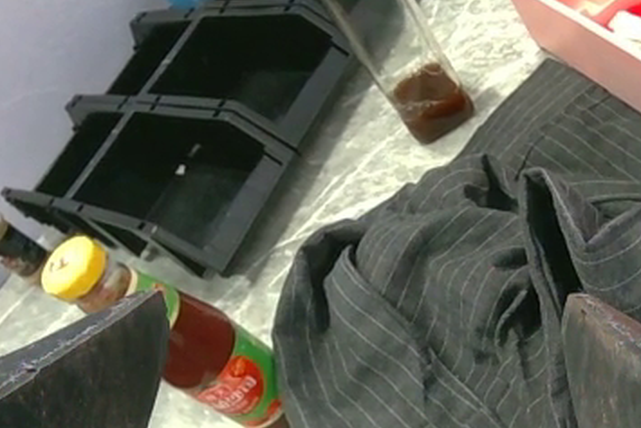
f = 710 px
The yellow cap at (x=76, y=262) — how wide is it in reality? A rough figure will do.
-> 3 centimeters
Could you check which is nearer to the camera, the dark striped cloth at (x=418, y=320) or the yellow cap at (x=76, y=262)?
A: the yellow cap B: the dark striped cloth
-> A
